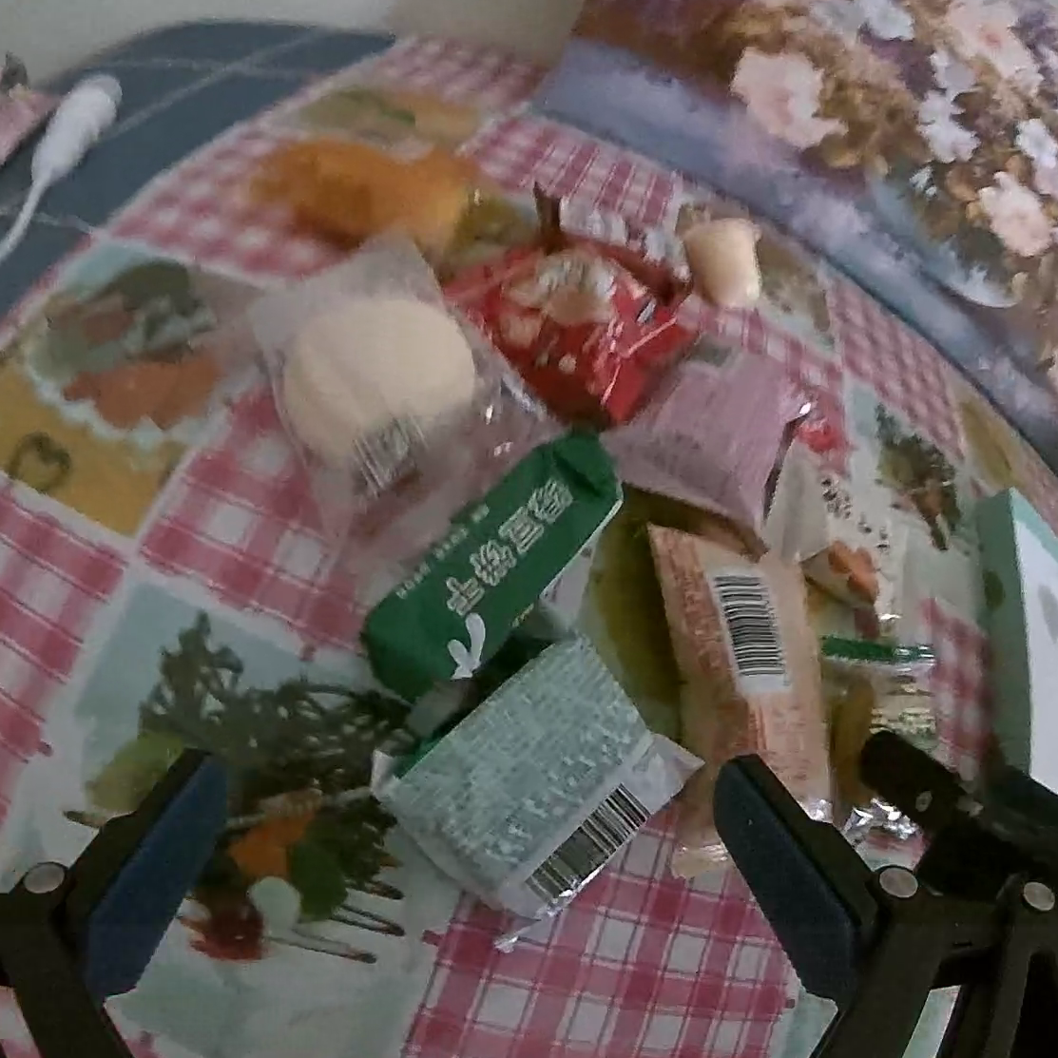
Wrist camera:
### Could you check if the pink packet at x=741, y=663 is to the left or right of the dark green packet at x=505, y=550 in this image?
right

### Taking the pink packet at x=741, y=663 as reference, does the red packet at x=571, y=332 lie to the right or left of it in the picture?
left

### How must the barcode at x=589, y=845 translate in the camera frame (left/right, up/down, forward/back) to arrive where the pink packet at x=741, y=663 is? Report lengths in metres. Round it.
right 0.05; up 0.04; forward 0.02

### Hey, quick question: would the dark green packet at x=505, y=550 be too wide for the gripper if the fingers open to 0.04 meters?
no

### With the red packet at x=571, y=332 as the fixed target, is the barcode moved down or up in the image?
up

